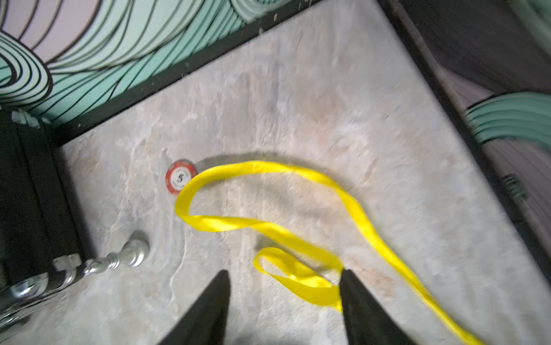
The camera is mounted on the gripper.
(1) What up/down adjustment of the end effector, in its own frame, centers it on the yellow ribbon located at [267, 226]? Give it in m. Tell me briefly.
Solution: The gripper should go 0.064 m down.
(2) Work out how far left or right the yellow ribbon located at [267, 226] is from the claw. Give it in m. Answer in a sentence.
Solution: The left/right gap between the gripper fingers and the yellow ribbon located at [267, 226] measures 0.016 m left.
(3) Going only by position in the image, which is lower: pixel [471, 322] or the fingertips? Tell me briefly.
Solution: Pixel [471, 322] is lower in the image.
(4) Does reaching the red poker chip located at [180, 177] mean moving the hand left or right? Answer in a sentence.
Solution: Aligning the TCP with the red poker chip located at [180, 177] requires a shift to the left.
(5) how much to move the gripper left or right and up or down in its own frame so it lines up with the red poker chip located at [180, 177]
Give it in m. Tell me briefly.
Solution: Go 0.127 m left and 0.027 m down.
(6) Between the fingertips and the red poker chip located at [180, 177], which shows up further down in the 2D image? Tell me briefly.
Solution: In the 2D image, the fingertips appear further down.
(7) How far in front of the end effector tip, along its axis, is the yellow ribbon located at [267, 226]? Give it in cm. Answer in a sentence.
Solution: The fingertips would draw even with the yellow ribbon located at [267, 226] after a forward move of 10.9 cm.
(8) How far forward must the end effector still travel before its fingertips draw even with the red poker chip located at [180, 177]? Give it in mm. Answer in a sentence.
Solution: Counting only the direction the gripper points, the red poker chip located at [180, 177] is ahead of the jaw tips by 148 mm.
